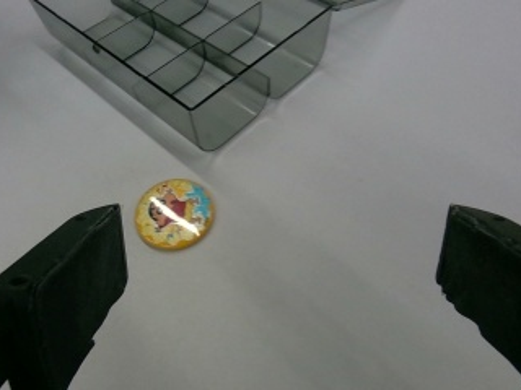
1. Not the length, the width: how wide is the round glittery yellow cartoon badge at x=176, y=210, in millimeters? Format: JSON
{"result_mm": 43}
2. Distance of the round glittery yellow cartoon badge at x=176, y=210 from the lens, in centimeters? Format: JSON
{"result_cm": 19.5}
